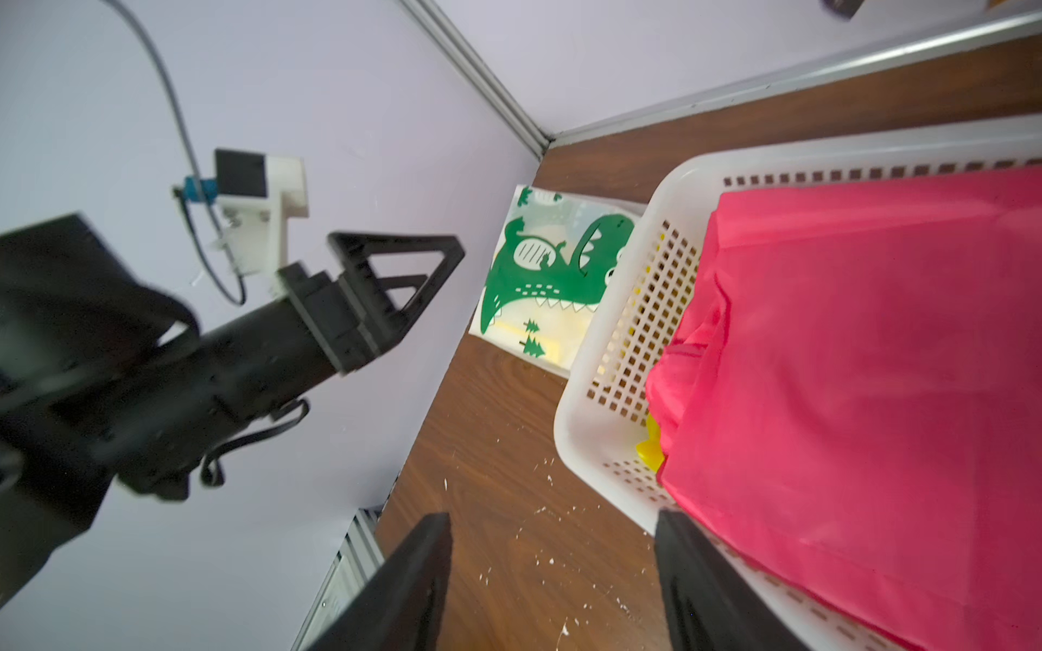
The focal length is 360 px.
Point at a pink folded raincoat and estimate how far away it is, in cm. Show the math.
Location: (873, 338)
Edges: (843, 184), (843, 611)
Span in pixels = 611 − 184 = 427 px
Physical span ≈ 21.8 cm
Depth = focal length × physical span ÷ span in pixels = 360 × 21.8 ÷ 427 = 18.4 cm
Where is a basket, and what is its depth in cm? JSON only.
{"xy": [580, 433], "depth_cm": 30.3}
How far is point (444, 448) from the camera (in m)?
0.558
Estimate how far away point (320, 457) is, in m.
0.600
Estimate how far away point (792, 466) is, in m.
0.203
